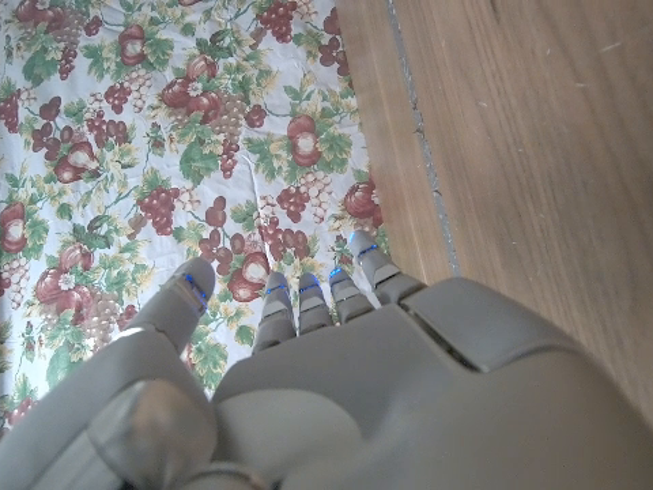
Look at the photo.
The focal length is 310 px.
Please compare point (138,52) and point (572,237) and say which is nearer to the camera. Point (572,237)
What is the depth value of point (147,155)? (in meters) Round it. 0.58m
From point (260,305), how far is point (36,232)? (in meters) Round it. 0.47m
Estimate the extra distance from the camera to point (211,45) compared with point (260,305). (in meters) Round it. 0.09m
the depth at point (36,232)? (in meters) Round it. 0.56m
